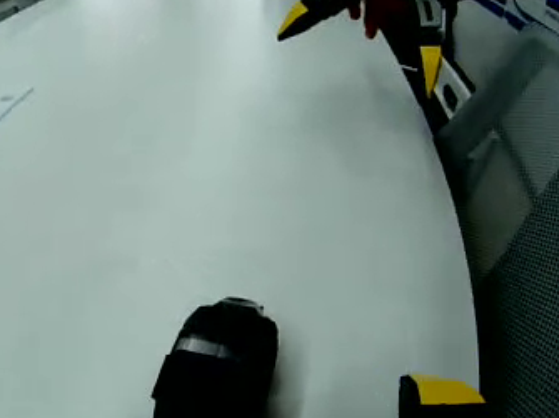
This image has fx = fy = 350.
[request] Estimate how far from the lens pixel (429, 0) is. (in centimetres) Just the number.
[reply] 26.8
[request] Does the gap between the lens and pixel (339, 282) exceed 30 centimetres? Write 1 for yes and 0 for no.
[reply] 0
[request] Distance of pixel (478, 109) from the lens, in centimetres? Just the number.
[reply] 35.8
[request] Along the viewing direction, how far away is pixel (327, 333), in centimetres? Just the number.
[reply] 22.9
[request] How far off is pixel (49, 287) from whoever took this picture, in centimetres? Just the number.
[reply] 22.5
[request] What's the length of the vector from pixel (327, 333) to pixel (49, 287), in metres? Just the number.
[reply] 0.208
